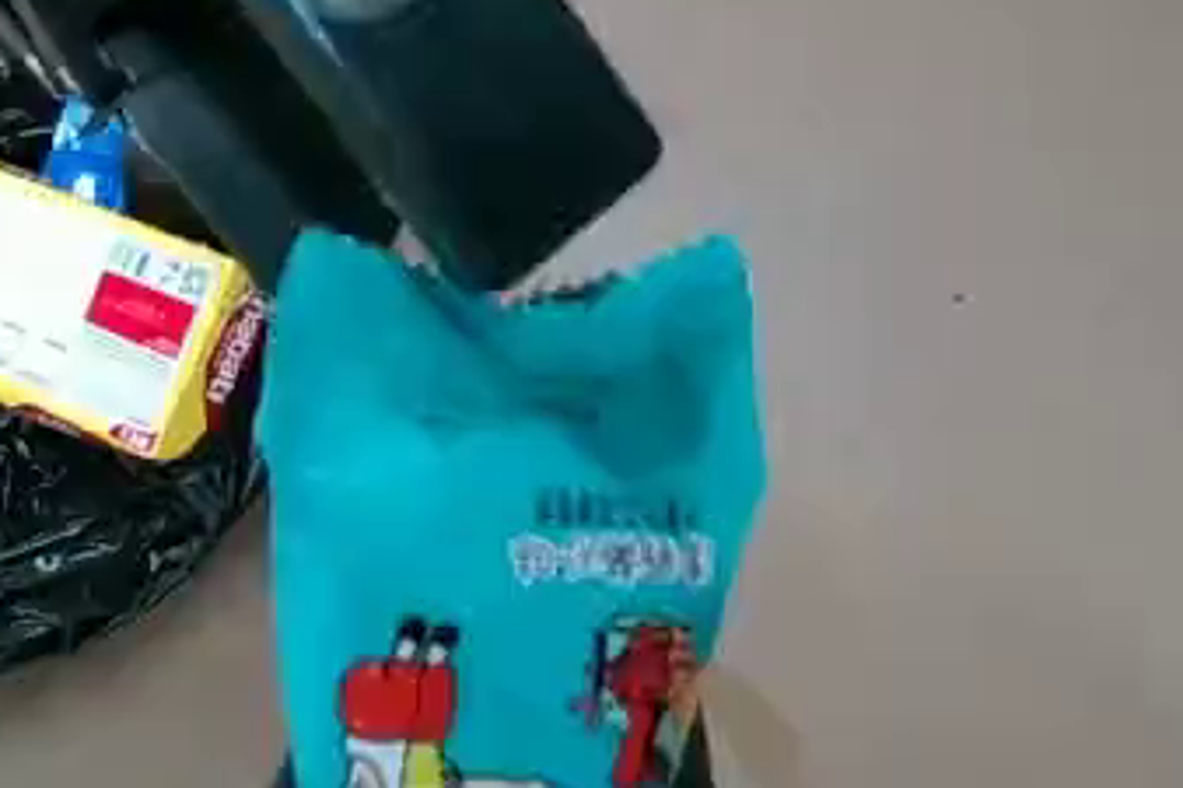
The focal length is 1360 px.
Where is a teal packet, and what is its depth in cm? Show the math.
Location: (519, 488)
Edge pixels: (279, 667), (695, 671)
Size in pixels = sqrt((695 - 279)^2 + (671 - 667)^2) = 416 px
True size: about 3.4 cm
Distance = focal length * true size / size in pixels = 1360 * 3.4 / 416 = 11.1 cm
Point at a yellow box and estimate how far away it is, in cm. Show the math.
Location: (106, 323)
Edge pixels: (14, 405), (92, 206)
Size in pixels = sqrt((92 - 14)^2 + (405 - 206)^2) = 214 px
True size: about 9.6 cm
Distance = focal length * true size / size in pixels = 1360 * 9.6 / 214 = 61.0 cm
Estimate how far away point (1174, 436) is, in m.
0.521
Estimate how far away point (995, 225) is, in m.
0.576
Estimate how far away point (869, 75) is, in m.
0.622
